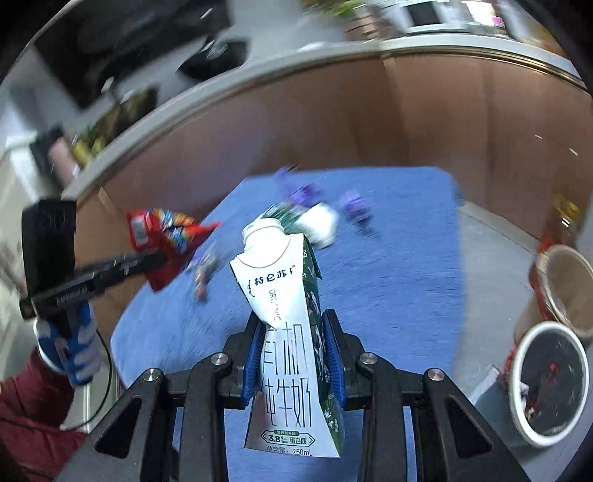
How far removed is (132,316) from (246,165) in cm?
54.6

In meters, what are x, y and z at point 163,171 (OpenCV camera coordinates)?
(-0.382, -0.256, 0.562)

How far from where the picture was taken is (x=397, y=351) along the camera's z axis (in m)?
0.193

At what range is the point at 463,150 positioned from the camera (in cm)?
65.0

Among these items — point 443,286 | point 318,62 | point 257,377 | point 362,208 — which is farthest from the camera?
point 318,62

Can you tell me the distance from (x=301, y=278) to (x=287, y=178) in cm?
52.2

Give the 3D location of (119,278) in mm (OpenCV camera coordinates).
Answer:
(-159, 19, 165)

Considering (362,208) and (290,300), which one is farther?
(362,208)

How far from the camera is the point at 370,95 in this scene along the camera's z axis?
0.714m

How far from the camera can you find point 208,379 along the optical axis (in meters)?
0.063

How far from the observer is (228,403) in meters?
0.062

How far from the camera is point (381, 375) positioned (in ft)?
0.212

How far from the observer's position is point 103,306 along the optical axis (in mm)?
641

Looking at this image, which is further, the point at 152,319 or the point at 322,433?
the point at 152,319

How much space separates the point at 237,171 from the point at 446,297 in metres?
0.659

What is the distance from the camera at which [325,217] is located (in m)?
0.350

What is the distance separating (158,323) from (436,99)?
1.132m
